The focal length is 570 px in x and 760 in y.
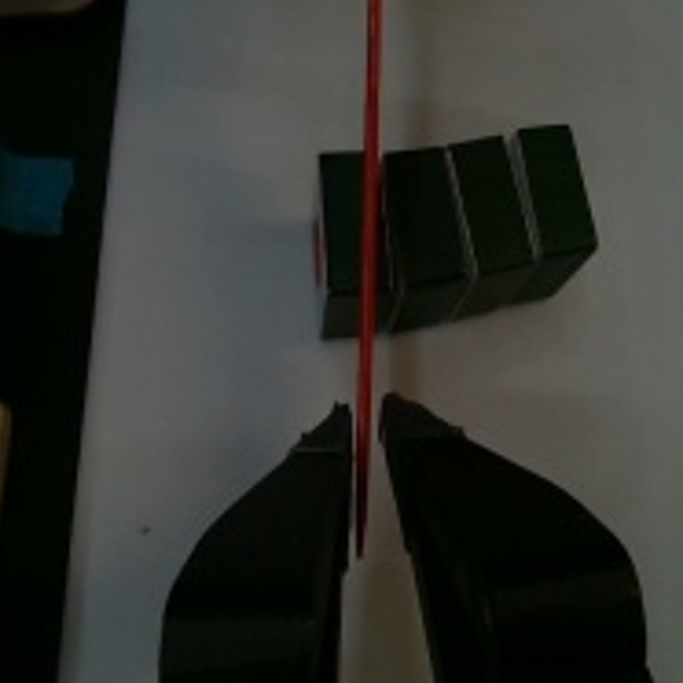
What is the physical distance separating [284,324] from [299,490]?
0.431 feet

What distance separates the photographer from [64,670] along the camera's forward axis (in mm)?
193

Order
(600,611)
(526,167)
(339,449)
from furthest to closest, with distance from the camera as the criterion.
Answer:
(526,167) > (339,449) > (600,611)

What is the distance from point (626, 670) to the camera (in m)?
0.070

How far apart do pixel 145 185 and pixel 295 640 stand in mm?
197

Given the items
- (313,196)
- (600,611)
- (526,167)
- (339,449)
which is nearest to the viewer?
(600,611)

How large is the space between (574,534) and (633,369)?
0.179 metres

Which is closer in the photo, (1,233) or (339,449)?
(339,449)

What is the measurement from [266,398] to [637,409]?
0.151 metres

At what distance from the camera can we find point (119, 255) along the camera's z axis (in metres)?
0.228

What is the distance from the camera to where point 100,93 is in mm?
243

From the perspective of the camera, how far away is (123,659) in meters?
0.195

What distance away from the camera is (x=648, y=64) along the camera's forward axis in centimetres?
26.8

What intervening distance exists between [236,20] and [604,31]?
0.577ft

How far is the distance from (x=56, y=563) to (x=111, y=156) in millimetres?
122

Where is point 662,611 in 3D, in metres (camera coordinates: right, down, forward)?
(0.123, 0.078, 0.212)

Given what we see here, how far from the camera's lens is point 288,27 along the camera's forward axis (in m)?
0.258

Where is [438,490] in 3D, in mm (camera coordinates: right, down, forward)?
(17, 19, 96)

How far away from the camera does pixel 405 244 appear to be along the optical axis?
0.648 feet

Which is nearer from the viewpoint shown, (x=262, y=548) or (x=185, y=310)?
(x=262, y=548)

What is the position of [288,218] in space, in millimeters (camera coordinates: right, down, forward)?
(-22, -38, 237)

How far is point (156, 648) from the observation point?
7.73 inches

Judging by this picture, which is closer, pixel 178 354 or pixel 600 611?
pixel 600 611
